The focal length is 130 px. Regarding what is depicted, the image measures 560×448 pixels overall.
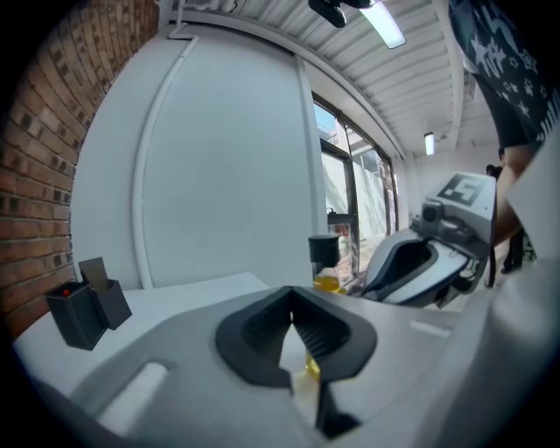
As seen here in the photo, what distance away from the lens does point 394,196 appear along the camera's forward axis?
2.552m

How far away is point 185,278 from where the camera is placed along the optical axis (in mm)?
427

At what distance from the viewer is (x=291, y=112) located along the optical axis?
0.724 m

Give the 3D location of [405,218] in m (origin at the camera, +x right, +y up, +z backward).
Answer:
(2.870, 0.085, -2.465)

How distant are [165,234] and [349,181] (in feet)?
5.619

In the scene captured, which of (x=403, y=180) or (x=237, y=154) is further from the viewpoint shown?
(x=403, y=180)

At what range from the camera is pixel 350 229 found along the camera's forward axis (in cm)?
149.0

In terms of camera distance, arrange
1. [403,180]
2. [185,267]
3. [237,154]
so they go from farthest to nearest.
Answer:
1. [403,180]
2. [237,154]
3. [185,267]

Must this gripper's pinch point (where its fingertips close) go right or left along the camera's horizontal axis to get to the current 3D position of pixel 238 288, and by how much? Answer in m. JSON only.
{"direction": "left", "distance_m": 0.168}

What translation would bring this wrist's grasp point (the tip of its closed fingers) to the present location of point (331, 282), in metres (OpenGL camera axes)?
(0.040, -0.009, -0.015)

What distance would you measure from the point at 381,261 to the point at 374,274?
0.022m

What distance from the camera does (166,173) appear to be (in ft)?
1.302

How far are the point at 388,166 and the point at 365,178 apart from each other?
1.496 meters

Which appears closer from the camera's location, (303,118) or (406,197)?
(303,118)

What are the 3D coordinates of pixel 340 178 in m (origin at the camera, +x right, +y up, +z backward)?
(0.655, 0.501, -1.420)

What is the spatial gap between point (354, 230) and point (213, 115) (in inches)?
64.94

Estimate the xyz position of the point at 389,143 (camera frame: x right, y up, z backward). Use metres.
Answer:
(2.154, 1.618, -2.016)

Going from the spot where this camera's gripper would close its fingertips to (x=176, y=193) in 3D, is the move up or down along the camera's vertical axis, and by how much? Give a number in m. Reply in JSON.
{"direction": "up", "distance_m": 0.163}

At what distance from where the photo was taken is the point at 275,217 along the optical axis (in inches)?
25.55

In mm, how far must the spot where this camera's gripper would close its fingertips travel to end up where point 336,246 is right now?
57

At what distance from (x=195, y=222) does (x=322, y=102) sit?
193.5 centimetres

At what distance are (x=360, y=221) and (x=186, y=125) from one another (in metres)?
1.943

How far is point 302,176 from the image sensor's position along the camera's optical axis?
2.459 feet

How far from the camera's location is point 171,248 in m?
0.405

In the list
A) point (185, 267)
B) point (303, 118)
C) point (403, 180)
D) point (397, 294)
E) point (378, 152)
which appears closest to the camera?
point (397, 294)

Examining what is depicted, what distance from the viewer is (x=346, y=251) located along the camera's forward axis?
1.443 meters

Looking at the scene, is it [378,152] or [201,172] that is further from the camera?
[378,152]
